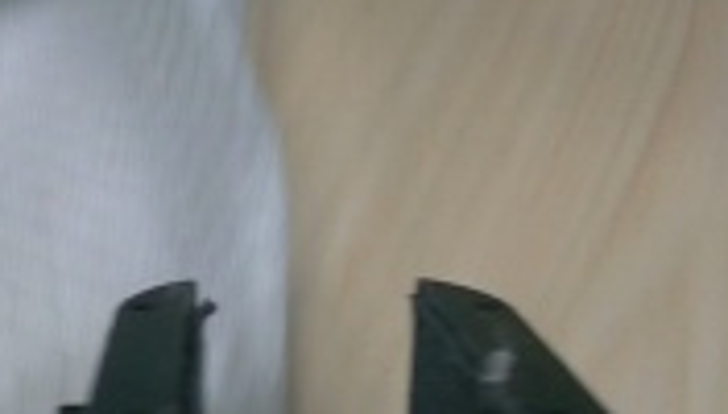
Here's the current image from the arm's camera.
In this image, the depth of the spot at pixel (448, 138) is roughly 153 millimeters.
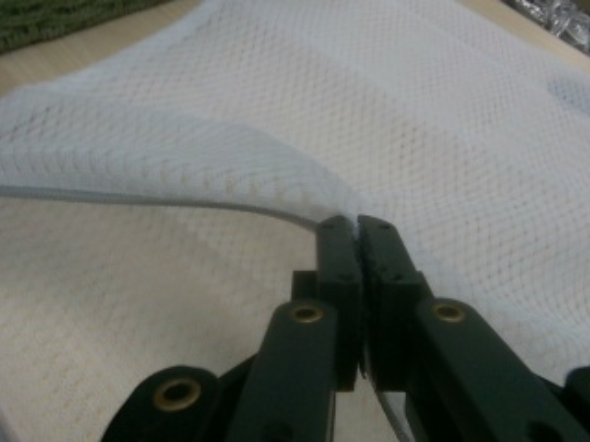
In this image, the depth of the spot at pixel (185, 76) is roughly 246 millimeters.
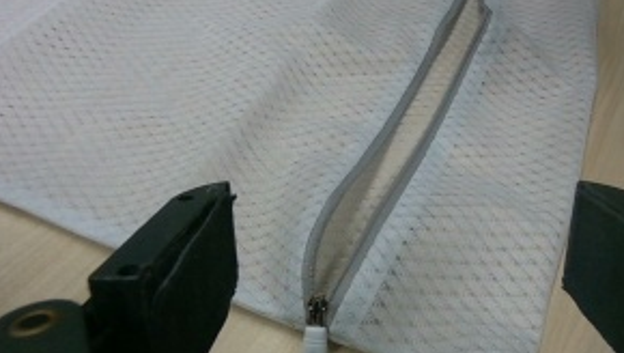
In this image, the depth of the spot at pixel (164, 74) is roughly 273 millimeters.
